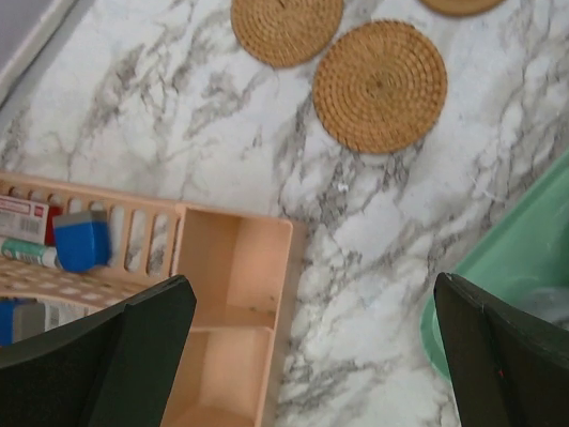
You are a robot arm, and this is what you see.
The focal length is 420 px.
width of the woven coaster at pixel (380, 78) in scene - 10.5 cm
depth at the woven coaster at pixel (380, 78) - 33.5 cm
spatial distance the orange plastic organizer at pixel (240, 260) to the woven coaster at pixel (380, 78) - 19.1 cm
